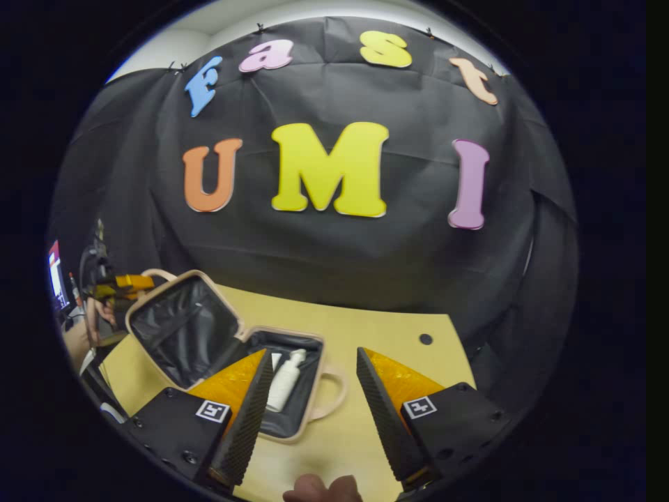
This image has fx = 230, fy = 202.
The real-world distance between the surface at (x=374, y=139) and the surface at (x=183, y=140) is approximately 72.3 cm.
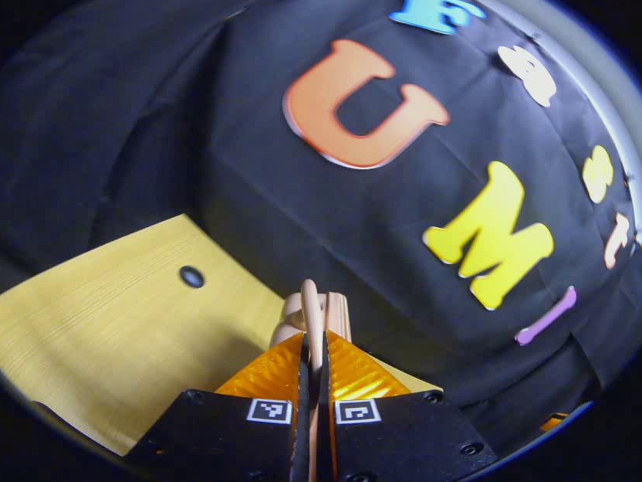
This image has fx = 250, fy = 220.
The real-world distance between the surface at (x=456, y=279) and the surface at (x=341, y=90) is approximately 52.2 cm.
